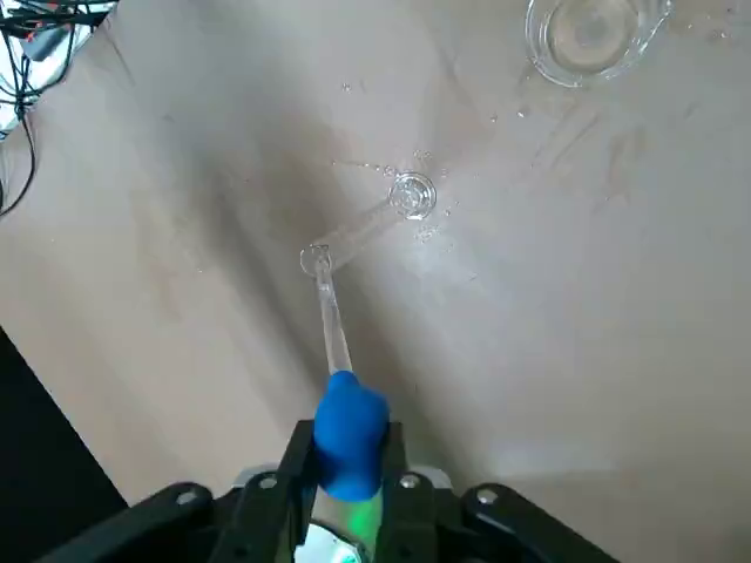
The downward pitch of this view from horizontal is 56°.
